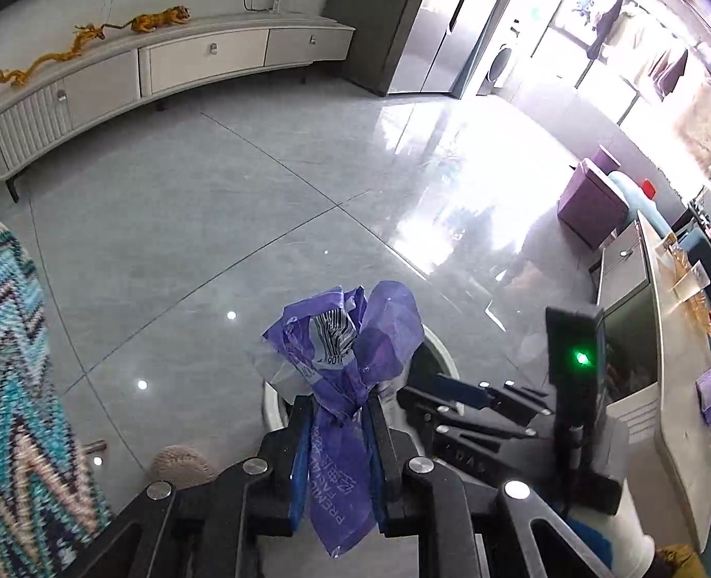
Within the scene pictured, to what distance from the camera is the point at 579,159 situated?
2700 millimetres

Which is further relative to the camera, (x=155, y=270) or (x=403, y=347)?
(x=155, y=270)

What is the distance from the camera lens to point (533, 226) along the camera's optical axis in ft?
4.138

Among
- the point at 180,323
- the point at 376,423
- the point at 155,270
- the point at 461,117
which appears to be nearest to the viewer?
the point at 376,423

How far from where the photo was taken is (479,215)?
1.144 meters

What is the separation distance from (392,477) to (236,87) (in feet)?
5.655

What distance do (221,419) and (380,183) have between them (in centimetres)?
88.1

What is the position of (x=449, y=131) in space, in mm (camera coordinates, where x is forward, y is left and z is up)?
(1594, -539, 908)

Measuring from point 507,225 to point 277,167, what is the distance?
2.969 ft

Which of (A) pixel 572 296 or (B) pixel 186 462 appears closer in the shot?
(B) pixel 186 462

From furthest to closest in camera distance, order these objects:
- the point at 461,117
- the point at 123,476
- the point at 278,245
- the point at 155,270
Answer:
the point at 461,117, the point at 278,245, the point at 155,270, the point at 123,476

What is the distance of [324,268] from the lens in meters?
0.778

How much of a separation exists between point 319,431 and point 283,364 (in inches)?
1.22

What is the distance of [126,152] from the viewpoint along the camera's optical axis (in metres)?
0.851

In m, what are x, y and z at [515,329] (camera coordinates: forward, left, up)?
(0.862, -0.483, -0.111)

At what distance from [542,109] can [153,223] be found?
12.429ft

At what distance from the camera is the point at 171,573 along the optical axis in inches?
1.43

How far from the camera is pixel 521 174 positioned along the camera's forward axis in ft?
5.224

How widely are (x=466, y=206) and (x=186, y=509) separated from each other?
124.9 cm

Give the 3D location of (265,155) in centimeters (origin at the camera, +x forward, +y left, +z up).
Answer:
(99.2, 29.9, 46.6)

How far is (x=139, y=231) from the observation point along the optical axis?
0.694 m

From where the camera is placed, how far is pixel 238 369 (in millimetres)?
580

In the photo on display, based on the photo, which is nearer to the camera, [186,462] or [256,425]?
[186,462]
